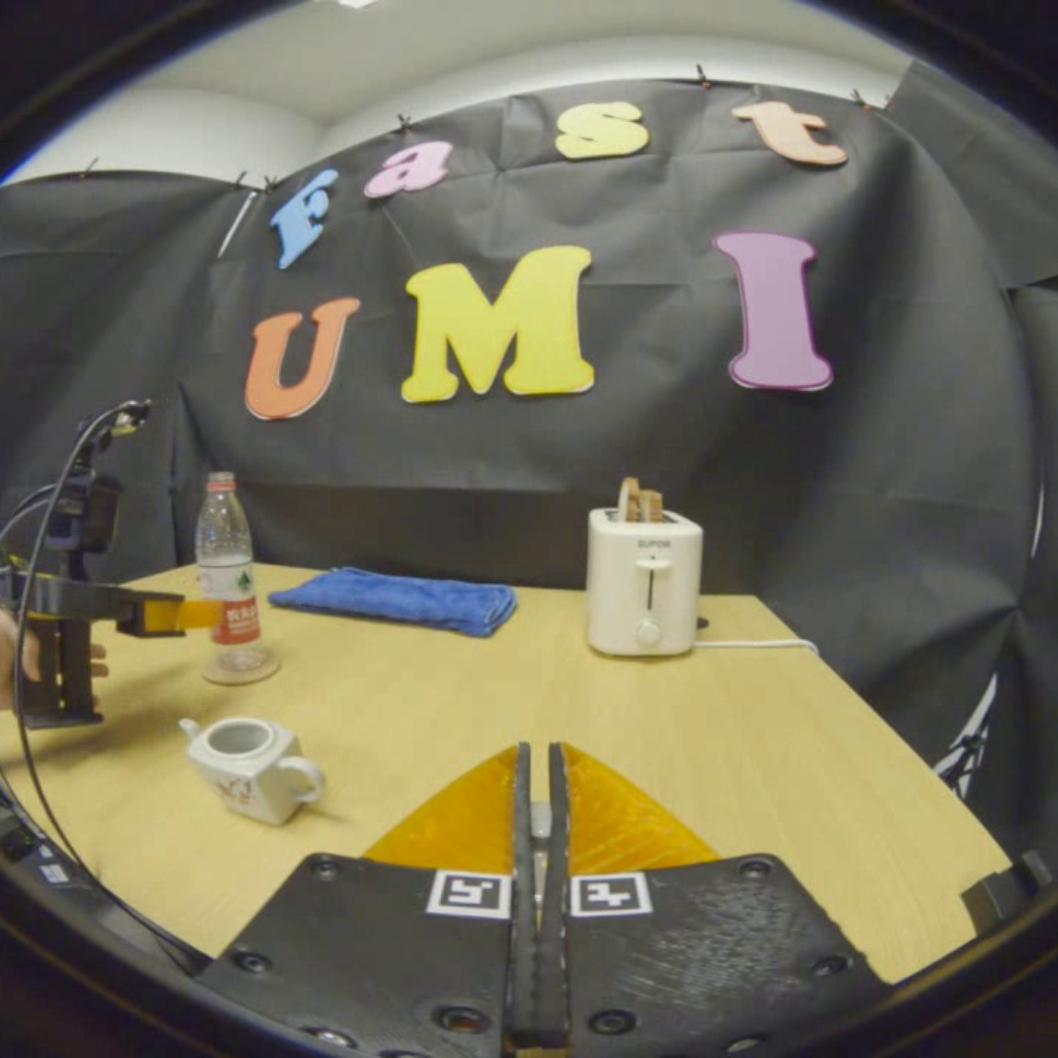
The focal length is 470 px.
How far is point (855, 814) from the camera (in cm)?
19.4
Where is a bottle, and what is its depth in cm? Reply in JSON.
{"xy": [225, 541], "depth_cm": 36.8}
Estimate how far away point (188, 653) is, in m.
0.41
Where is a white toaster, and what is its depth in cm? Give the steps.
Pixel: (642, 553)
Endpoints: (586, 581), (698, 584)
Span in pixels = sqrt((698 - 586)^2 + (584 - 581)^2) = 112 px
True span ≈ 11.9 cm
Distance from the camera = focal length * true span / span in pixels = 470 * 11.9 / 112 = 49.9 cm
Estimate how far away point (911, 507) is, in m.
0.53
